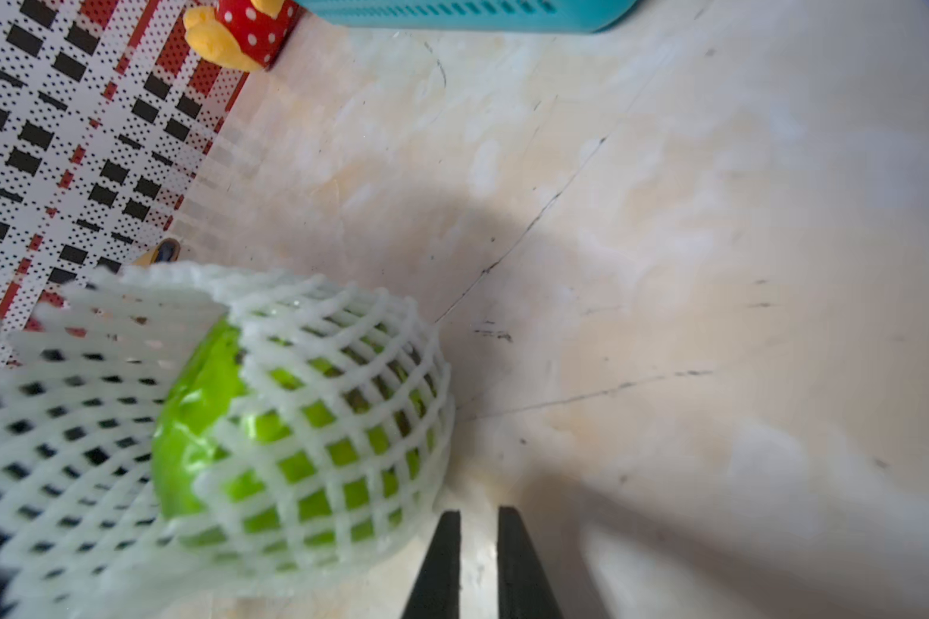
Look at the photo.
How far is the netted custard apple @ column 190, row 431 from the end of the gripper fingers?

About 67 millimetres

